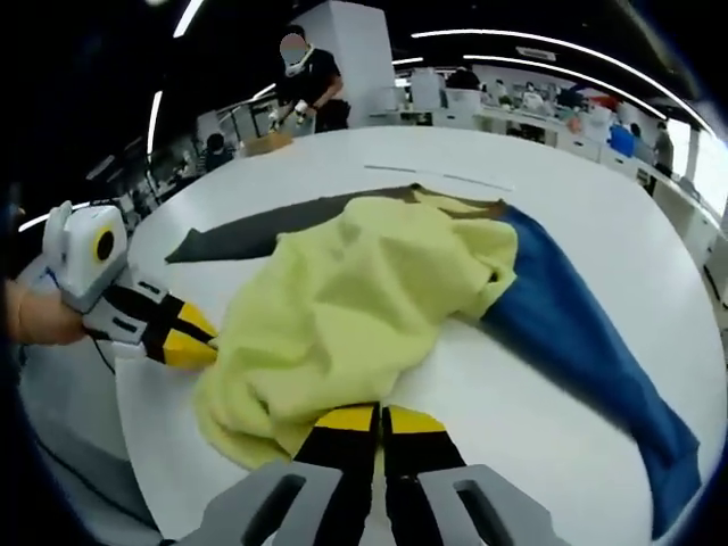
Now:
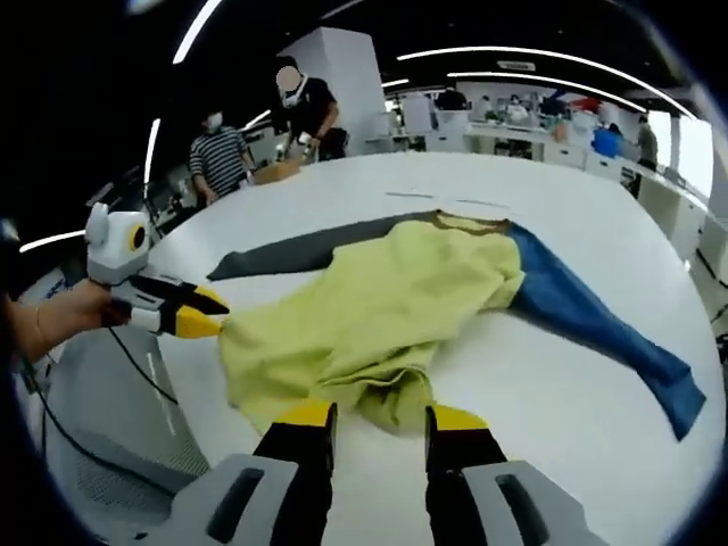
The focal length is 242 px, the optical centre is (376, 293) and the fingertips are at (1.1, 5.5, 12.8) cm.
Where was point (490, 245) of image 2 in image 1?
[475, 231]
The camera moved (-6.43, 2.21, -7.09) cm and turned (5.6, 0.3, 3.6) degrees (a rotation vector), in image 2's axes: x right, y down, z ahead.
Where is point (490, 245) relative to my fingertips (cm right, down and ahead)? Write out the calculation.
Match in image 1: (475, 231)
Lens distortion: too large to triangulate
Estimated depth ≈ 27.8 cm
Right of the camera ≈ 14.5 cm
Down from the camera ≈ -6.1 cm
From the fingertips = (right, down, depth) − fingertips = (14.5, -6.1, 27.8) − (1.1, 5.5, 12.8) = (13.4, -11.6, 15.0) cm
Is that point where the fingertips would close? no
